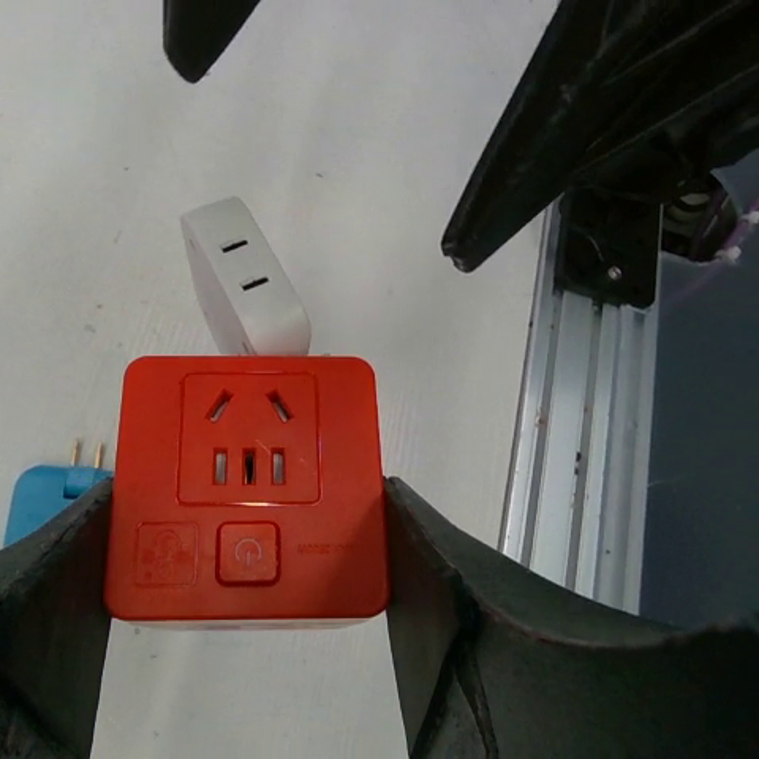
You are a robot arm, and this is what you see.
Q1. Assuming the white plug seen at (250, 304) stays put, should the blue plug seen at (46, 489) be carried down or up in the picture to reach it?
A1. up

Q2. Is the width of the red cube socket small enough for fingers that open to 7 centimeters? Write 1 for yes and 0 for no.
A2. 1

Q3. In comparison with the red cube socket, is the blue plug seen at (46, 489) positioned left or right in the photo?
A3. left

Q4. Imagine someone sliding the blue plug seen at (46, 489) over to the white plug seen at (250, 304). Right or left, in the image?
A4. right

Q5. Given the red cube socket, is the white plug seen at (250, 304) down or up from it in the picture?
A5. up

